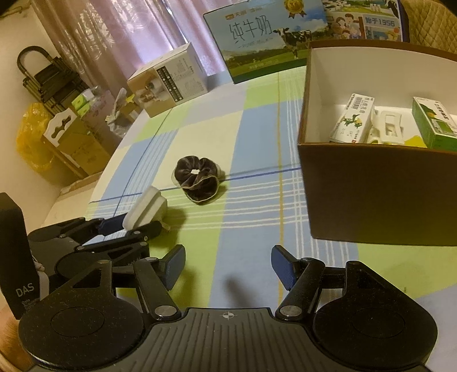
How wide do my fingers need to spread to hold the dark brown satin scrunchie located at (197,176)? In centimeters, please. 6.3 cm wide.
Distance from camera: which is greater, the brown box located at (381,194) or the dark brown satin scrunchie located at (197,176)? It's the dark brown satin scrunchie.
